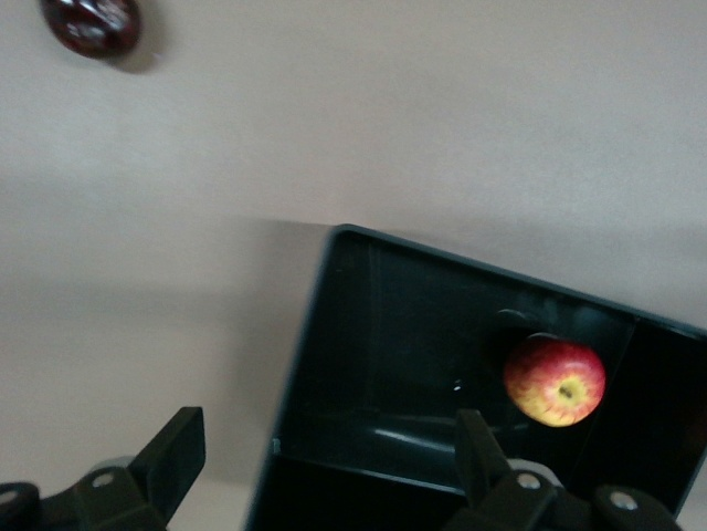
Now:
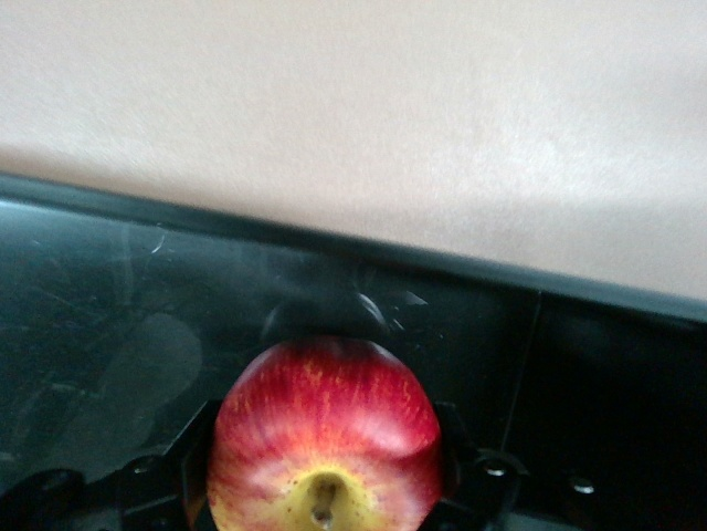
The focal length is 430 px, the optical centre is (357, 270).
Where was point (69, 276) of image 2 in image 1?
[436, 292]
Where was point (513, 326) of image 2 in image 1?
[621, 334]
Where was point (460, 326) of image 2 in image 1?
[598, 331]
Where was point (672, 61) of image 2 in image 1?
out of view
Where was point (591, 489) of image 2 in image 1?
on the gripper
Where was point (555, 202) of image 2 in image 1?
[648, 280]
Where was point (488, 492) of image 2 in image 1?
on the gripper
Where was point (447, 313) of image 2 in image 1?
[594, 325]
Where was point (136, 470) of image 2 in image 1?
on the gripper
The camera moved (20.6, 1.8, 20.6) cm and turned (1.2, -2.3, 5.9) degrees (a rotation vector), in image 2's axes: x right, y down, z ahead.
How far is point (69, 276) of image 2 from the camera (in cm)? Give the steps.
Match in image 1: (436, 292)
Lens distortion: small
With the camera's turn undone = (436, 292) rotated by (-1.2, 2.3, -5.9) degrees = (456, 292)
Shift in x = 456 - 69 = 387 px
Pixels from centre = 456 - 357 = 99 px
Depth = (focal length * move right - pixels from centre * move ahead) / shift = (430 * 20.6 - 99 * 20.6) / 387 = (8858 - 2039.4) / 387 = 6818.6 / 387 = 17.6 cm
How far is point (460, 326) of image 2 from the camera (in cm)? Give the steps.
Match in image 1: (598, 331)
Lens distortion: small
With the camera's turn undone = (598, 331) rotated by (-1.2, 2.3, -5.9) degrees = (628, 315)
Shift in x = 628 - 460 = 168 px
Pixels from centre = 628 - 357 = 271 px
Depth = (focal length * move right - pixels from centre * move ahead) / shift = (430 * 20.6 - 271 * 20.6) / 168 = (8858 - 5582.6) / 168 = 3275.4 / 168 = 19.5 cm
